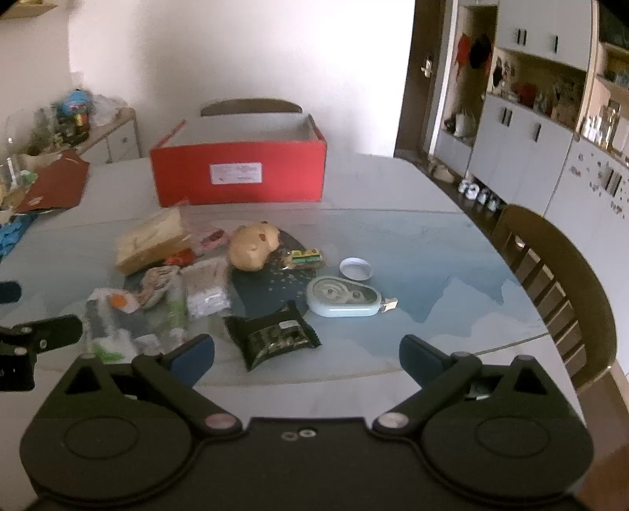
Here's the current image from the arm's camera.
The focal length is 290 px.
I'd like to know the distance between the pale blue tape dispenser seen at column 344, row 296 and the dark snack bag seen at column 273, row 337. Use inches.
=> about 3.8 inches
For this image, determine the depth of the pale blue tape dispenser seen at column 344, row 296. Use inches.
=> about 12.3 inches
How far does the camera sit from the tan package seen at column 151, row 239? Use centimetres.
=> about 33.1 centimetres
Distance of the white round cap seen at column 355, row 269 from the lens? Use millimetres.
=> about 349 millimetres
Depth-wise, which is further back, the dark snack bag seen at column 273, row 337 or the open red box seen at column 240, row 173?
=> the open red box
